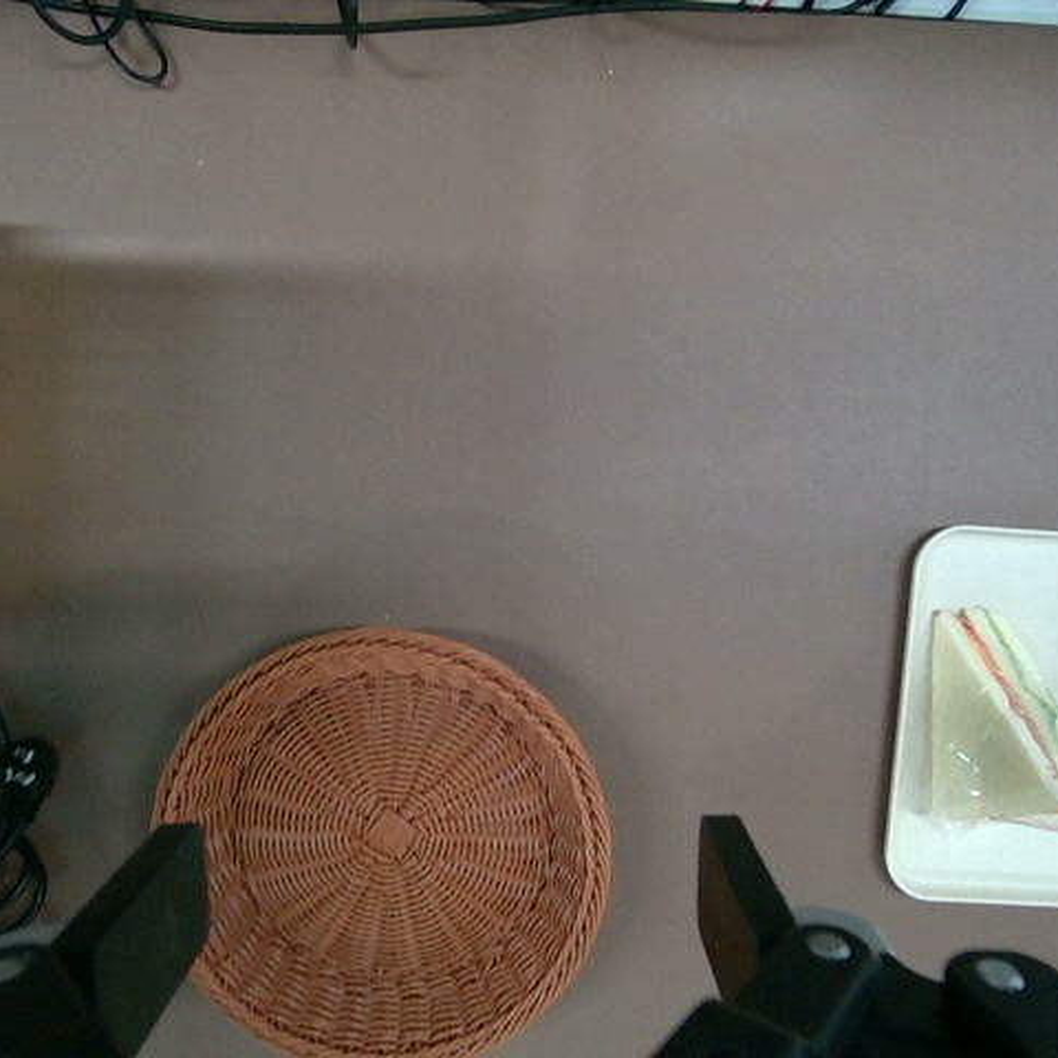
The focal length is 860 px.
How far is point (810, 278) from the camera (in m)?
0.573
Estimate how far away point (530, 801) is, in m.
0.580
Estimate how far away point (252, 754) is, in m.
0.574
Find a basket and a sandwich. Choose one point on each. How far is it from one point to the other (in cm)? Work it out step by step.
Basket: at (384, 836), depth ~ 58.1 cm
Sandwich: at (1003, 728), depth ~ 55.7 cm
Offset across the image ~ 41.8 cm
Depth offset = 58.1 - 55.7 = 2.4 cm
Straight-line distance = sqrt(offset across the image**2 + depth offset**2) = sqrt(41.8**2 + 2.4**2) = 41.9 cm
